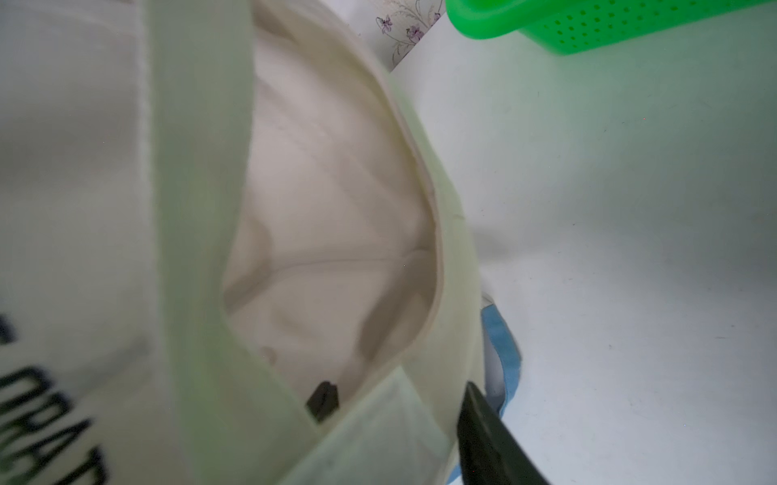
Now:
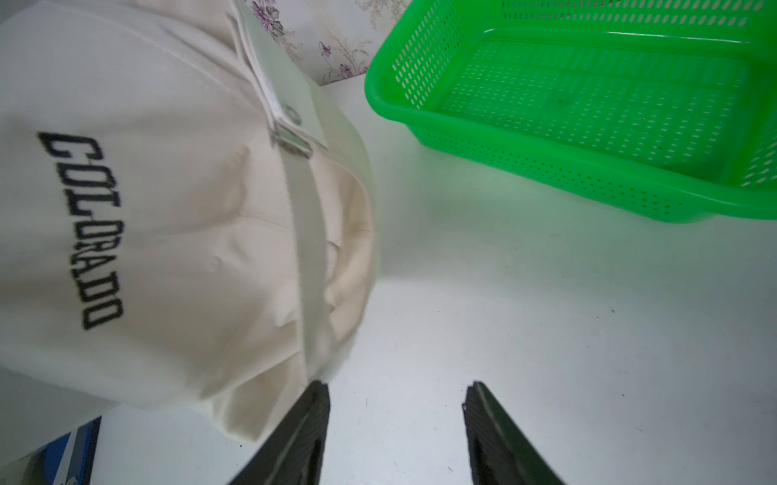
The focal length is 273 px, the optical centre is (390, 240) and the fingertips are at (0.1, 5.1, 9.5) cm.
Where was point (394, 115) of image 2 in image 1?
[497, 25]
